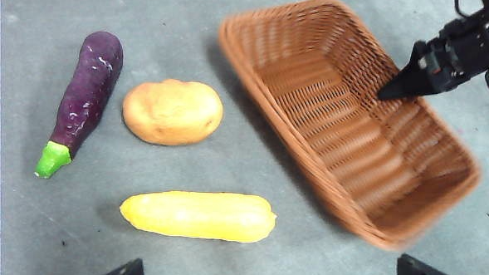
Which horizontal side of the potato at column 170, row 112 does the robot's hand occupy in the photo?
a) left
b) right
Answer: b
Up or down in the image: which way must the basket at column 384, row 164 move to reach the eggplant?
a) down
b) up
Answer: b
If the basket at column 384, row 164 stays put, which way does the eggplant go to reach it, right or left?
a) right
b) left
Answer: a
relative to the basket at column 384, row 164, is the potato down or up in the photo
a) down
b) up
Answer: b
